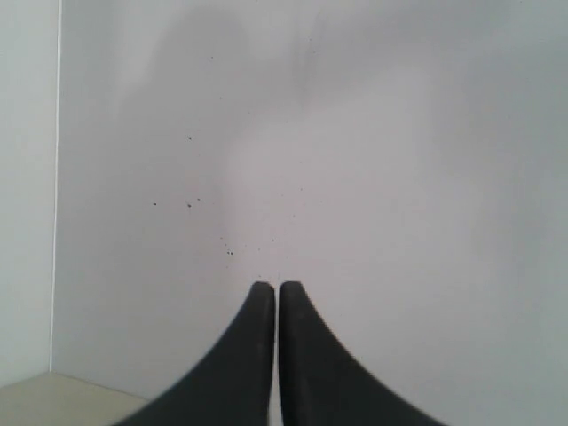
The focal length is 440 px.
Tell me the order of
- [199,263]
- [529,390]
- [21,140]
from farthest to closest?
[21,140], [199,263], [529,390]

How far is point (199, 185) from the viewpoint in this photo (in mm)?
855

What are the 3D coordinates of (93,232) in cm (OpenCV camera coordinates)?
(-43.3, 8.6, 100.7)

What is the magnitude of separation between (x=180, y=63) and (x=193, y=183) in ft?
0.80

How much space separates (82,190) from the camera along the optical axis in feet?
3.38

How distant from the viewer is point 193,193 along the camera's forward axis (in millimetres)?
862

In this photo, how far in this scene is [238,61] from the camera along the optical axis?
0.81 m

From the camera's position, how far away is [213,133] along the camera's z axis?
839 millimetres

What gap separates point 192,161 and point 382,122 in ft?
1.26

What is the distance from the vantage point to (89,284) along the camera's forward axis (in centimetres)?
101.3

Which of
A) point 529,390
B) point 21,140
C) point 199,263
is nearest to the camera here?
point 529,390

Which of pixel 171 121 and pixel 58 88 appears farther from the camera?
pixel 58 88

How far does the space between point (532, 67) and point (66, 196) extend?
0.99 metres

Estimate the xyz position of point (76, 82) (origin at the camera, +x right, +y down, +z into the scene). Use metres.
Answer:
(-0.486, -0.267, 1.040)

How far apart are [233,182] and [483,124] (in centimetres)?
42.7

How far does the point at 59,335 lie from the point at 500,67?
107.8 centimetres

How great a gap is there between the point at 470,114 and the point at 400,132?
0.10 metres

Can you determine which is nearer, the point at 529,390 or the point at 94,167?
the point at 529,390

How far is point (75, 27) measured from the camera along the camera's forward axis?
1046 millimetres

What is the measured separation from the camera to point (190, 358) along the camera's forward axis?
86.5cm

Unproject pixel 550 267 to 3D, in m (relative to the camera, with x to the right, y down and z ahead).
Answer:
(0.347, 0.094, 0.573)

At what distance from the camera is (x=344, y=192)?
2.323 feet

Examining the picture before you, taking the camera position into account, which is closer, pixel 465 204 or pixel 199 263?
pixel 465 204
